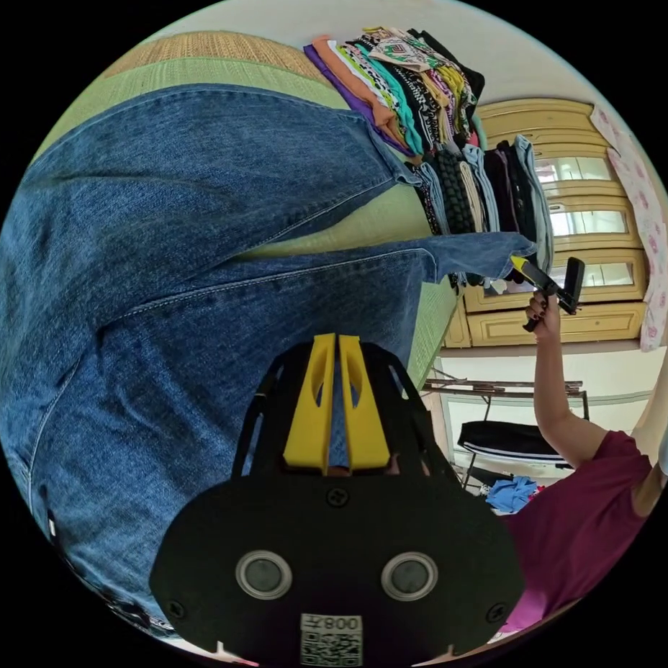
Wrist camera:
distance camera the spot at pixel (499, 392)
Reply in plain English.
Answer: In this image, the depth of the spot at pixel (499, 392) is roughly 0.979 metres.
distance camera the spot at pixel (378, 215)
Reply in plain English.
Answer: In this image, the depth of the spot at pixel (378, 215) is roughly 0.341 metres.
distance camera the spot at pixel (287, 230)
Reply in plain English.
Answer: In this image, the depth of the spot at pixel (287, 230) is roughly 0.189 metres.
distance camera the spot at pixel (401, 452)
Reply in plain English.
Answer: In this image, the depth of the spot at pixel (401, 452) is roughly 0.062 metres.
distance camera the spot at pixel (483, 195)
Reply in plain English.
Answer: In this image, the depth of the spot at pixel (483, 195) is roughly 0.423 metres.
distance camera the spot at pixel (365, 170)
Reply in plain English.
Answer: In this image, the depth of the spot at pixel (365, 170) is roughly 0.308 metres.
